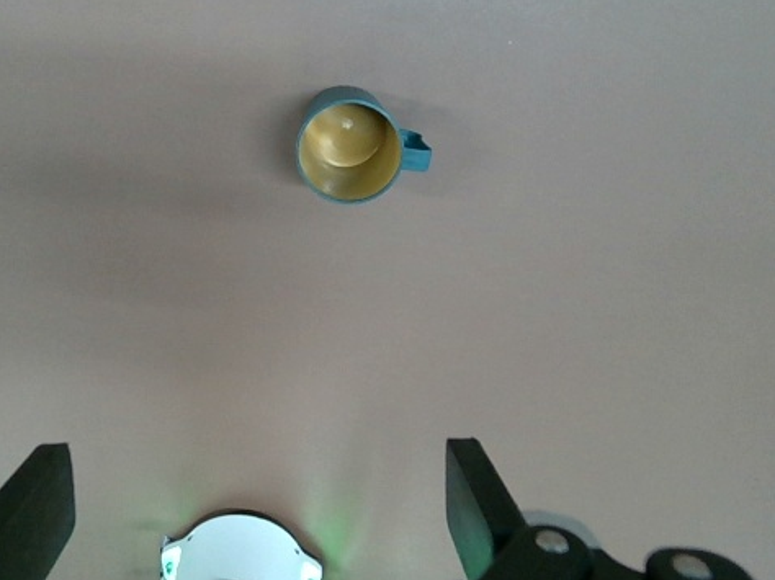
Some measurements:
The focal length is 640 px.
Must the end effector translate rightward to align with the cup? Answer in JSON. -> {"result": true}
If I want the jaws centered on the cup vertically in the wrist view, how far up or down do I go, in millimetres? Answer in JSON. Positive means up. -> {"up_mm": 74}
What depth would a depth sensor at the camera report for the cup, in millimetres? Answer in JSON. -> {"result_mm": 565}
